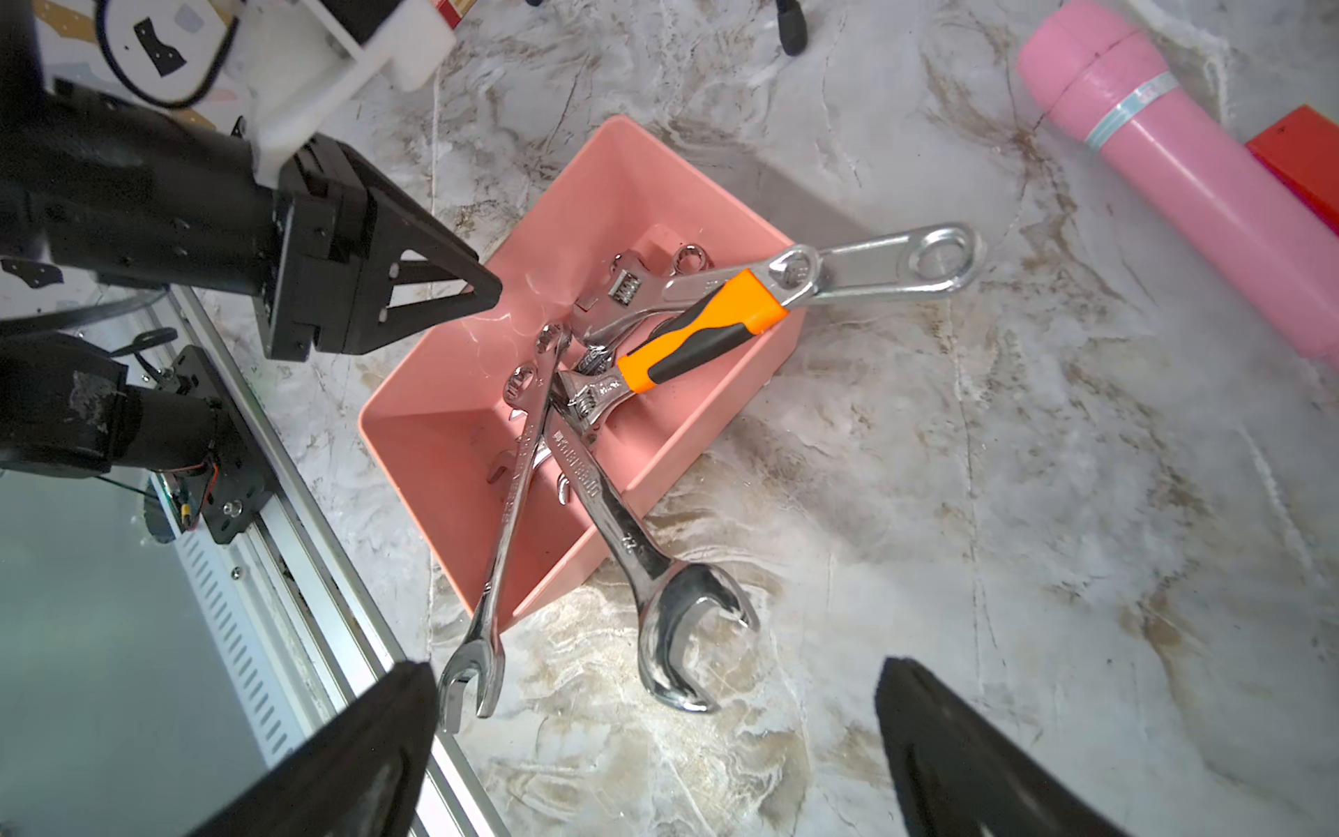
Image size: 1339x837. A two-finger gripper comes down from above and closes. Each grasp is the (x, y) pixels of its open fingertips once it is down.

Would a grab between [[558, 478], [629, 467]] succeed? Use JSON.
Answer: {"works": false, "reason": "slips"}

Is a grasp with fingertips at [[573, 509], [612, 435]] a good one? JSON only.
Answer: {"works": true}

